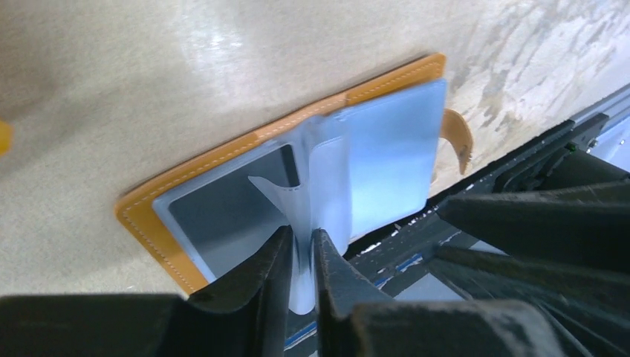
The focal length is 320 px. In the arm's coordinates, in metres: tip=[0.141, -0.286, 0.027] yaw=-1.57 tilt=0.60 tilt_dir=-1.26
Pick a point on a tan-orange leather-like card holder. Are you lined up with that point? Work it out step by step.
Tan-orange leather-like card holder: at (137, 215)
Going straight down, the gripper lands at: (300, 230)
Offset right in the image ≈ -0.060 m
Offset up in the image ≈ 0.030 m
Image right, in the arm's axes = (cos(yaw), sin(yaw)) = (cos(-1.57), sin(-1.57)) = (0.001, -1.000)
Image up, in the arm's axes = (-sin(yaw), cos(yaw)) = (1.000, 0.001)
Move = offset right × image right + offset up × image up = -0.060 × (0.001, -1.000) + 0.030 × (1.000, 0.001) = (0.030, 0.060) m
Target = tip + move = (0.141, -0.286) + (0.030, 0.060) = (0.171, -0.226) m
Distance to move = √(0.030² + 0.060²) = 0.067 m
Lined up (within 0.02 m)? 0.067 ≥ 0.02, so no
